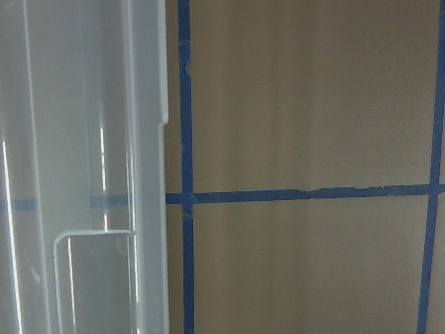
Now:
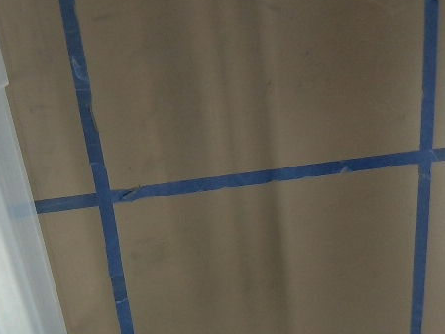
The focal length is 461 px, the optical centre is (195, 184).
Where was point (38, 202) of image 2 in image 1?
out of view
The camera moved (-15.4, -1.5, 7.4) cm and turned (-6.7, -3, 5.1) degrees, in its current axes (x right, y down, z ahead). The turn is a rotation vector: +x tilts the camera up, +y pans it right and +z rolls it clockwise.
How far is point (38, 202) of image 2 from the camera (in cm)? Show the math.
In image 1: out of view, so can't triangulate
Estimated depth ≈ 32.1 cm
